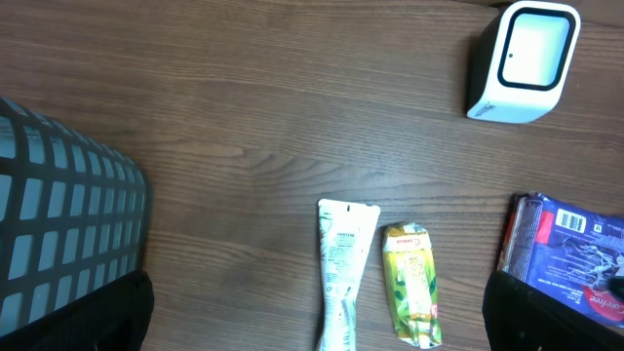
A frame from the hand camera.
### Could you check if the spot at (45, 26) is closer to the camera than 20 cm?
No.

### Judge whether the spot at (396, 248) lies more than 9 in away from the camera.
Yes.

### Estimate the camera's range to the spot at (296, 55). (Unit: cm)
43.2 cm.

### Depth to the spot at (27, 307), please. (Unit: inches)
8.3 in.

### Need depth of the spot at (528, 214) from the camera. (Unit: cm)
37.4 cm.

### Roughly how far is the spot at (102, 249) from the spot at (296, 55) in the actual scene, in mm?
322 mm.

